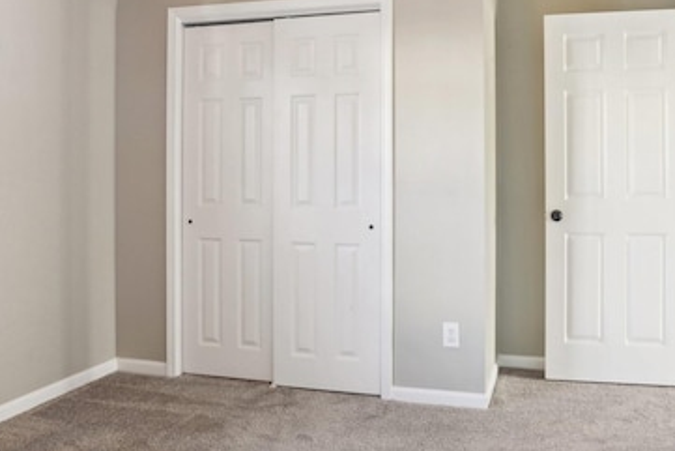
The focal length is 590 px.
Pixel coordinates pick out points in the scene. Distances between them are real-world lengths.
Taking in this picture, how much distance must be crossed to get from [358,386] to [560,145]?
1.72 meters

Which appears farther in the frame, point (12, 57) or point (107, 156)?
point (107, 156)

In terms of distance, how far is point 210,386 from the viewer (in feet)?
11.2

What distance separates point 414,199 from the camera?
303 cm

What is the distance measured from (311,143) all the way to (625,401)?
2094 mm

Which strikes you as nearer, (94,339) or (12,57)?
(12,57)

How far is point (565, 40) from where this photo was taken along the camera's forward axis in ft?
10.3

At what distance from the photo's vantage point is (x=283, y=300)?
3371 mm

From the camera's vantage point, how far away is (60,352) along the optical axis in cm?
336

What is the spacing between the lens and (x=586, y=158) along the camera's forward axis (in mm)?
3198

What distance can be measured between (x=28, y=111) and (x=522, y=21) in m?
2.74

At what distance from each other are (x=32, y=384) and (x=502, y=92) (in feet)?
9.72

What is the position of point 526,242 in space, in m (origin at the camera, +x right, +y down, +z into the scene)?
(1.14, 0.10, 3.50)

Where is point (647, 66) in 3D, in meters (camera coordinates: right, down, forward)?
(1.70, -0.87, 3.04)

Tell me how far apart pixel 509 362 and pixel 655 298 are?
36.2 inches

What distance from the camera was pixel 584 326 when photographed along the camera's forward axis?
10.8 feet

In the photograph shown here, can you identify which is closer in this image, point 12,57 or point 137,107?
point 12,57

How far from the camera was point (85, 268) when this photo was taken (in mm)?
3484

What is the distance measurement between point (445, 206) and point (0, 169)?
7.01 feet

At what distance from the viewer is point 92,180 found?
348cm

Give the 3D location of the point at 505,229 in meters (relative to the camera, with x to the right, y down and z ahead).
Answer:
(1.02, 0.02, 3.53)
